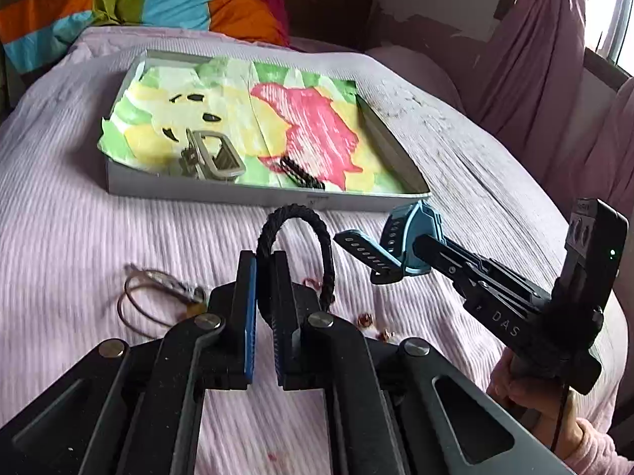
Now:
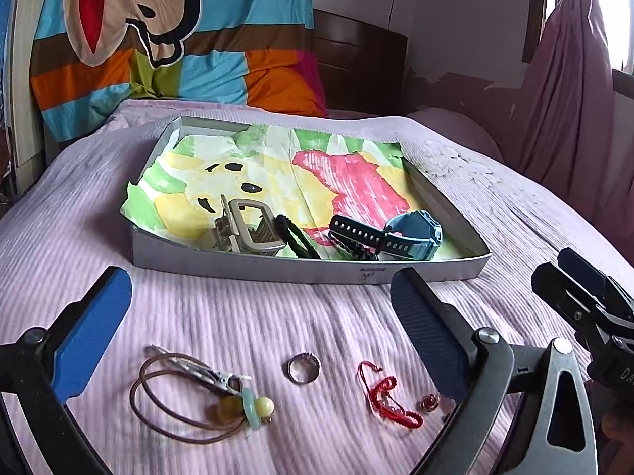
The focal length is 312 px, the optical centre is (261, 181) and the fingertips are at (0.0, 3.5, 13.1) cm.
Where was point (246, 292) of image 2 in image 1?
[207, 214]
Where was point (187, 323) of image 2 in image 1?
[158, 243]
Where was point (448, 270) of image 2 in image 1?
[389, 204]
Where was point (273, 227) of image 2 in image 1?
[232, 155]
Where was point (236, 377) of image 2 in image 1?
[200, 287]
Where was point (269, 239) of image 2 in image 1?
[228, 166]
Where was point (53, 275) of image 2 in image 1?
[42, 209]
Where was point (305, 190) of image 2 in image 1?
[261, 120]
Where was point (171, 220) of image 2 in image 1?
[140, 150]
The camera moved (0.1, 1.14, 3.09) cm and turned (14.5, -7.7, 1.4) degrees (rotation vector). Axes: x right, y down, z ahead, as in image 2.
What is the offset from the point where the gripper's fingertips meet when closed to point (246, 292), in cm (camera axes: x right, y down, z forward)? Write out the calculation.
In image 1: (207, 214)
Lens distortion: small
Corrected for the turn = (207, 214) rotated by (-14.5, 7.7, -1.4) degrees = (250, 298)
Disparity in y = 298 - 292 = 6 px, too small to triangulate
Estimated depth ≈ 21.0 cm
Right of the camera ≈ -1.0 cm
Down from the camera ≈ 7.8 cm
From the fingertips = (right, down, depth) - fingertips = (-1.0, 7.8, 21.0) - (0.0, 3.5, 13.1) = (-1.0, 4.3, 7.9) cm
Would the fingertips close on that exact spot? no
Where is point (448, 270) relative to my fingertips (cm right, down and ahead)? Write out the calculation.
In image 1: (389, 204)
Lens distortion: too large to triangulate
Estimated depth ≈ 24.2 cm
Right of the camera ≈ 17.4 cm
Down from the camera ≈ 8.2 cm
From the fingertips = (right, down, depth) - fingertips = (17.4, 8.2, 24.2) - (0.0, 3.5, 13.1) = (17.4, 4.7, 11.1) cm
Would the fingertips close on that exact spot? no
